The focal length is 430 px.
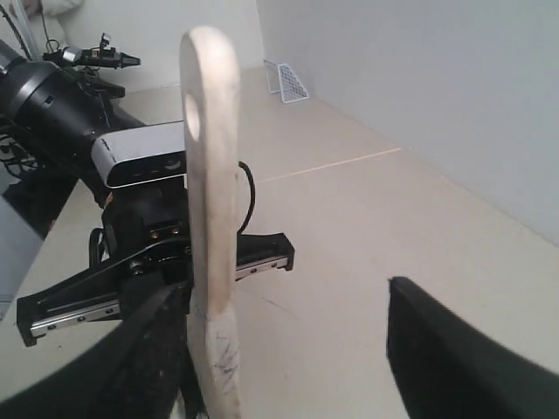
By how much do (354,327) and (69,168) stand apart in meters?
0.317

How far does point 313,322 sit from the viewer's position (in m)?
0.474

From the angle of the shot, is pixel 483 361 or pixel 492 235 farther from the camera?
pixel 492 235

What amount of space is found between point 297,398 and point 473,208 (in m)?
0.389

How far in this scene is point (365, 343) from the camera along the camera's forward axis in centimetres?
43.6

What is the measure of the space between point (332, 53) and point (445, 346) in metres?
1.085

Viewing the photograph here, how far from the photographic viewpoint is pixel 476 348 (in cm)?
8.6

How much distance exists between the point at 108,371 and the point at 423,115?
2.432ft

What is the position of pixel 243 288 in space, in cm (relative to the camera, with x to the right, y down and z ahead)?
(-4.4, 12.1, 54.7)

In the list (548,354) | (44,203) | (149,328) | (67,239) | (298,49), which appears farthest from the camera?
(298,49)

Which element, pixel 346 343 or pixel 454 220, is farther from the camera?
pixel 454 220

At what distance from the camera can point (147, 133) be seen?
0.279 meters

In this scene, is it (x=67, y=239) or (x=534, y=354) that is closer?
(x=534, y=354)

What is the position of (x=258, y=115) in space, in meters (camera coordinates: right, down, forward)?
(-0.054, -0.223, 1.229)

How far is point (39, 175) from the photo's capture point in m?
1.145

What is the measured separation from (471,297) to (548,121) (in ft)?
0.711

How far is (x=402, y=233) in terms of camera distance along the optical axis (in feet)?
1.957

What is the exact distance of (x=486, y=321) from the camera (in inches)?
17.19

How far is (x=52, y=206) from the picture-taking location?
121.2 cm

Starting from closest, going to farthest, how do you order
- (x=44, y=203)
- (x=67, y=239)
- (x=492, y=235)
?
(x=492, y=235) → (x=67, y=239) → (x=44, y=203)

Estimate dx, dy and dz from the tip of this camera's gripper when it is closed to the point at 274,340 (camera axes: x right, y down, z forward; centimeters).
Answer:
(-0.5, 12.2, 34.0)

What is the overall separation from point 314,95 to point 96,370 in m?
1.281

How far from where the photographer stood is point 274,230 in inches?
25.93

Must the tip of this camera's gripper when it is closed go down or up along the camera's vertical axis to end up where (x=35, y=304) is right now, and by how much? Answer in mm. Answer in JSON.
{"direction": "down", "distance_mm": 24}

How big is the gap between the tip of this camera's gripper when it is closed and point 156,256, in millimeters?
154

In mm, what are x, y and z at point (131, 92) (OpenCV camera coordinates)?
(-619, -425, 1829)

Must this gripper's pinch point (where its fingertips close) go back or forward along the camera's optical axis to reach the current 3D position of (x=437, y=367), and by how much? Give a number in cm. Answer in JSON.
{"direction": "back", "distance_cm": 2.0}
